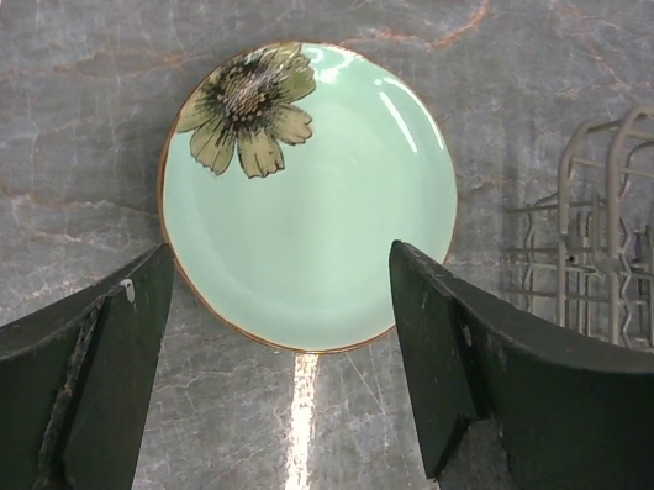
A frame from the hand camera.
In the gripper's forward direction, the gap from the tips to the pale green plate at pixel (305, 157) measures 143 millimetres.
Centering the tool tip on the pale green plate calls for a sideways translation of 15 millimetres to the right.
